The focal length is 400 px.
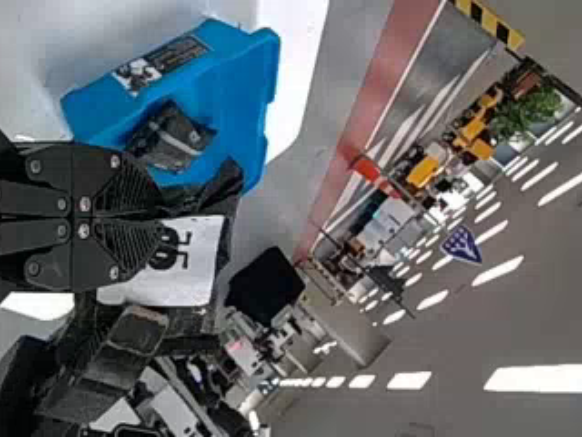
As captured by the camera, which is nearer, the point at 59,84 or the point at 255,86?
the point at 59,84

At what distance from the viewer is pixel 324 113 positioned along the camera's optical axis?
3140mm

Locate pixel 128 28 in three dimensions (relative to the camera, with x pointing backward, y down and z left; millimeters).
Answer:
(-354, -174, 149)

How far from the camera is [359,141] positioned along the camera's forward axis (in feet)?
14.967

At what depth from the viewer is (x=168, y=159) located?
19.27 inches

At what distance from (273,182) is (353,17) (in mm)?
1557

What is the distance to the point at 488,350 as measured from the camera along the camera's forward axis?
422.4 cm

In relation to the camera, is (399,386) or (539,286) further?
(399,386)

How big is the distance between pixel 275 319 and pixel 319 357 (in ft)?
13.556

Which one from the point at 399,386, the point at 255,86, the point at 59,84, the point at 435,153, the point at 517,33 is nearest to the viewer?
the point at 59,84

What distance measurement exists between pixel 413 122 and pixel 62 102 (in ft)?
20.372

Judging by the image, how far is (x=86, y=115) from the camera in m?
0.336

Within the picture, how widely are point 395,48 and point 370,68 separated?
0.990 feet

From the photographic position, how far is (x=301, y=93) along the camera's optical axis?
2.365 ft

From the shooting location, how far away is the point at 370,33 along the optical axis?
2641 mm

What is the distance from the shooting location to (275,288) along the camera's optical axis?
4.948m

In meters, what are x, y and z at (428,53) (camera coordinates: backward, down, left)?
(-3.967, -1.666, -1.386)

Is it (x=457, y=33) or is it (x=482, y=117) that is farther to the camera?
(x=482, y=117)

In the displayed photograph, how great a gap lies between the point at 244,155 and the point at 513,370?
3.925 m

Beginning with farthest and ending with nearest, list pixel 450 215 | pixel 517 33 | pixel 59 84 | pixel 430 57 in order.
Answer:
pixel 450 215, pixel 430 57, pixel 517 33, pixel 59 84

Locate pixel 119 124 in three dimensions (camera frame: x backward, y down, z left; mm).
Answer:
(-328, -79, 145)

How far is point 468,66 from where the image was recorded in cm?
592.9

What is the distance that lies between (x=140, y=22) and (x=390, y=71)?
350.7 cm
